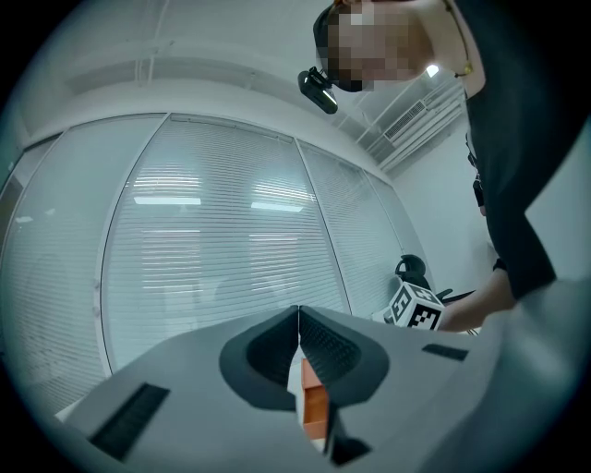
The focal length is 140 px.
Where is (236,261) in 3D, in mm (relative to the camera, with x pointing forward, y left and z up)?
(557, 245, -112)

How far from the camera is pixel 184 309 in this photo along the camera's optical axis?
1.283ft

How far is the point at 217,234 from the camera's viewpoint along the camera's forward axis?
562 mm

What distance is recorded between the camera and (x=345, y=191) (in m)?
1.179

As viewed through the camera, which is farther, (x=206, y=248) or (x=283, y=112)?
(x=283, y=112)

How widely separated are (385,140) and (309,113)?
151.5cm

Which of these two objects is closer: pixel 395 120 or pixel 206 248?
pixel 206 248

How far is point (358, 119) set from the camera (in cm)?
183.9

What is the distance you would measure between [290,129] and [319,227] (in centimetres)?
112.2

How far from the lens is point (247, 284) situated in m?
0.541

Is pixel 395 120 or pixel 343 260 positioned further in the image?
pixel 395 120

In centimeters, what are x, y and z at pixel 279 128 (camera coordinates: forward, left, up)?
(111.0, 14.6, 99.6)

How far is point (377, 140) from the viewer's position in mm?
2139

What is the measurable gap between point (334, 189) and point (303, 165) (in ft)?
1.061

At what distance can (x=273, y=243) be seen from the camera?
0.668 meters

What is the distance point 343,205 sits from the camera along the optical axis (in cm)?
106.3

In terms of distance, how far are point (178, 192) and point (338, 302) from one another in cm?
98.1

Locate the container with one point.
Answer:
[316,405]
